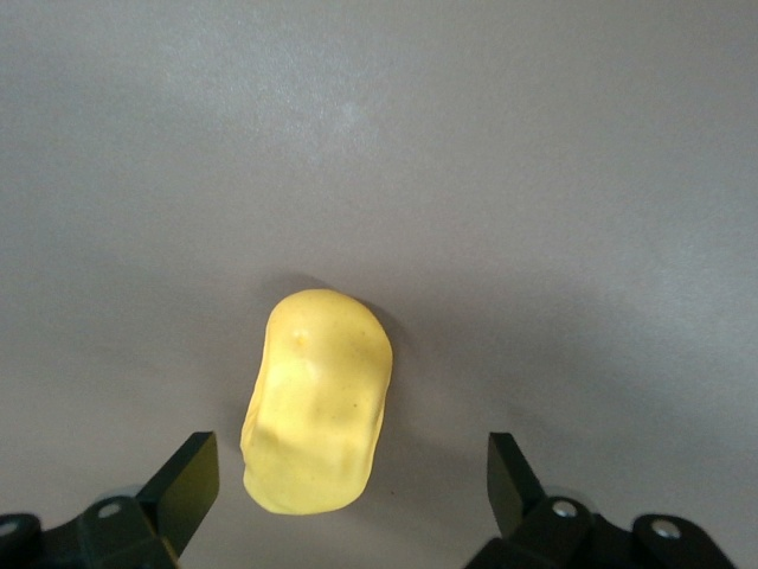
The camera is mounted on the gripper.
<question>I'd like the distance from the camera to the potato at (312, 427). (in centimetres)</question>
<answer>16.1</answer>
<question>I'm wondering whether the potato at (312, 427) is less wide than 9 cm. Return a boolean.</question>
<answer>True</answer>
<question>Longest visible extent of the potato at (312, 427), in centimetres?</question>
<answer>8.3</answer>
